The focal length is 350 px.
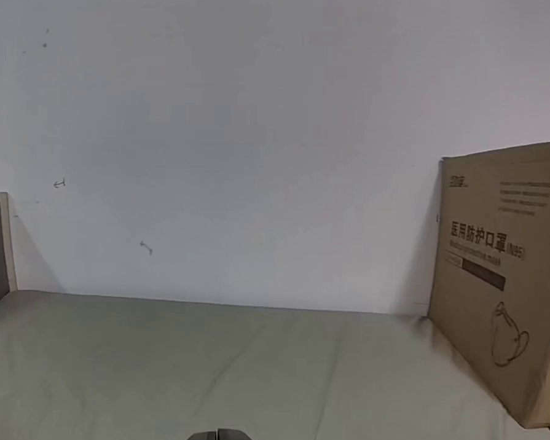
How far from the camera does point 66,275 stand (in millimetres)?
1100

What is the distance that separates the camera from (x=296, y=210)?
41.52 inches

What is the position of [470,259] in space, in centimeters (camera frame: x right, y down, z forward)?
(50.3, 8.0, 81.4)

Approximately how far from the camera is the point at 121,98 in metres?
1.04

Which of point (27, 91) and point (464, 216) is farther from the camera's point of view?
point (27, 91)

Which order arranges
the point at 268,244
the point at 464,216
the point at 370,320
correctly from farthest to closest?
the point at 268,244 → the point at 370,320 → the point at 464,216

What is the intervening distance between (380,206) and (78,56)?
112.8cm

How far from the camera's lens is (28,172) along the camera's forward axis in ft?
3.52

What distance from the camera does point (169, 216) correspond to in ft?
3.51

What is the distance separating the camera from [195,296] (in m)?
1.09

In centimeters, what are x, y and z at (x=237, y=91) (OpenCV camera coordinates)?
(-10.4, -39.3, 102.9)

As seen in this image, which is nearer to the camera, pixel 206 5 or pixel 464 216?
pixel 464 216

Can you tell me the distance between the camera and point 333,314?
3.286ft

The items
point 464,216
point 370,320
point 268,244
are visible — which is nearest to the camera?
point 464,216

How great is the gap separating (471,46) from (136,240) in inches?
50.63

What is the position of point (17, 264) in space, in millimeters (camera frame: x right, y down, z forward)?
(-995, 137, 1102)

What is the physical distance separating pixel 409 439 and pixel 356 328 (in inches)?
18.02

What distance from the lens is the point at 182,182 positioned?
3.475 feet

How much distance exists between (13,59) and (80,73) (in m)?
0.36

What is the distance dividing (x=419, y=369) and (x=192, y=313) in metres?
0.63

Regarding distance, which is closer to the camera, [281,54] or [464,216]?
[464,216]

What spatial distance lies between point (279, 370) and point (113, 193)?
31.06 inches

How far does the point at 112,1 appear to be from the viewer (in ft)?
3.31
